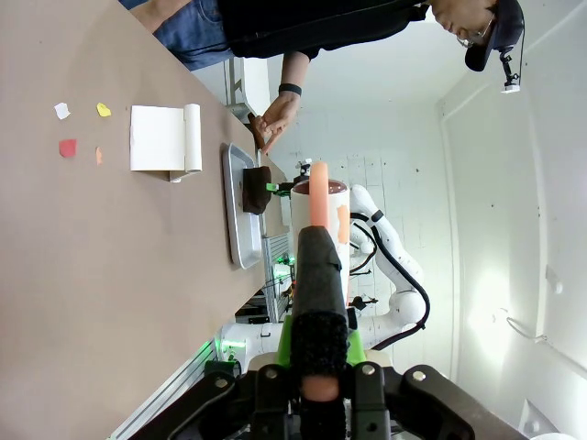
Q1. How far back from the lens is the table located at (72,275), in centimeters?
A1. 31.0 cm, roughly.

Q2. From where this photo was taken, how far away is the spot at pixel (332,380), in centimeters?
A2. Approximately 10.0 cm.

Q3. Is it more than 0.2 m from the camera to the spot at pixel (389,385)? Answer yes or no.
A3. no

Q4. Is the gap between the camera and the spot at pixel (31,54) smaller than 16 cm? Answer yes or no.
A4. no

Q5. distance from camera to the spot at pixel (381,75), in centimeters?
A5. Around 328.4 cm.

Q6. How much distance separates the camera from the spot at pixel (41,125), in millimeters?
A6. About 266 mm from the camera.

